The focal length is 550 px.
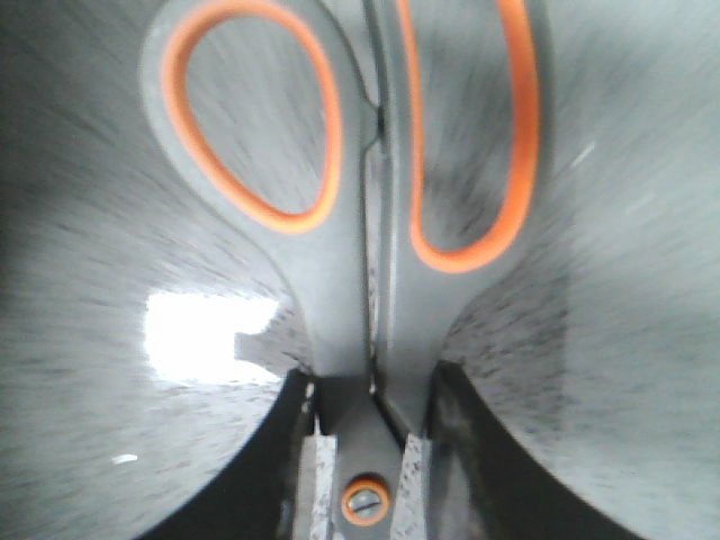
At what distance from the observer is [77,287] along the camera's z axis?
0.187 m

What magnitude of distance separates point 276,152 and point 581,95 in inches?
4.05

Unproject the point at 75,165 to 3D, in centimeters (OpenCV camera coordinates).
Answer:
(-9.6, -3.1, 18.5)

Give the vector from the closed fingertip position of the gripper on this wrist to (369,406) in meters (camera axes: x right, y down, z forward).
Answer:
(0.000, 0.000, 0.002)

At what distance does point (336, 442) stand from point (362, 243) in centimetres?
4.5

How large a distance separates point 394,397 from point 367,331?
1.6 cm

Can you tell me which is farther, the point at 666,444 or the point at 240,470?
the point at 666,444

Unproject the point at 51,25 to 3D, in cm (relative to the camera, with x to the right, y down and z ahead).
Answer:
(-10.2, -7.6, 18.2)

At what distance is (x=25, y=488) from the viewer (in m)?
0.191

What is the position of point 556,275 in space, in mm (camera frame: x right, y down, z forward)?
(65, 6, 186)

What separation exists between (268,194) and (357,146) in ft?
0.272

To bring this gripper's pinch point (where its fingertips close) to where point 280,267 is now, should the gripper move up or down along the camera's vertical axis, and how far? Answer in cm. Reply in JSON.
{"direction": "up", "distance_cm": 3.0}

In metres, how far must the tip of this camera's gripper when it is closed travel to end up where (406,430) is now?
0.012

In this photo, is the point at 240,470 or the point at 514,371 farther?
the point at 514,371

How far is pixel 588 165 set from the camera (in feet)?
0.608

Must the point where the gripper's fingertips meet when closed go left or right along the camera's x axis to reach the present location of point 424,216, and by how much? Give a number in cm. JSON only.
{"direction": "right", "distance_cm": 1.9}

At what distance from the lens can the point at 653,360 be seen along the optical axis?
0.187 m

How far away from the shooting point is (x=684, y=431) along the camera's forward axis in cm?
18.8

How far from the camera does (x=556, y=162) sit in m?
0.185

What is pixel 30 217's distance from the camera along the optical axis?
186 millimetres

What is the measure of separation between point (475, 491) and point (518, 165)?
0.214 ft

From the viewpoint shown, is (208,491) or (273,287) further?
(273,287)

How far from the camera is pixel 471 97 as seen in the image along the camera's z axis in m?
0.182

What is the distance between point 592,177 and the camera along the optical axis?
0.185 metres

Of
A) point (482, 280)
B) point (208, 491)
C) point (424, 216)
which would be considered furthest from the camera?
point (424, 216)

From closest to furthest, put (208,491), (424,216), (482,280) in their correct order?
(208,491)
(482,280)
(424,216)

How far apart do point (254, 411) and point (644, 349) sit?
0.134 m
